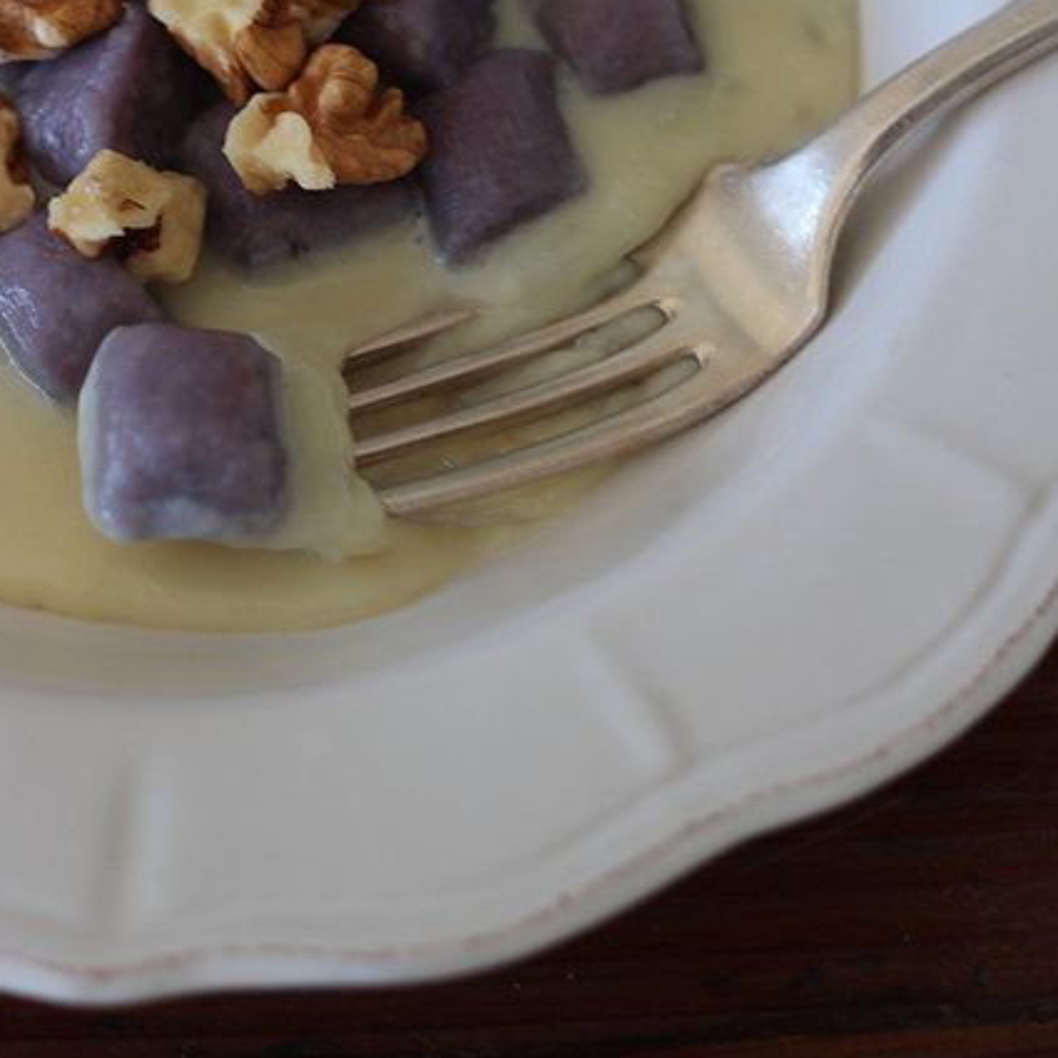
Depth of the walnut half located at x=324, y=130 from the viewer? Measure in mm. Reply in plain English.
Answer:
Depth: 370 mm.
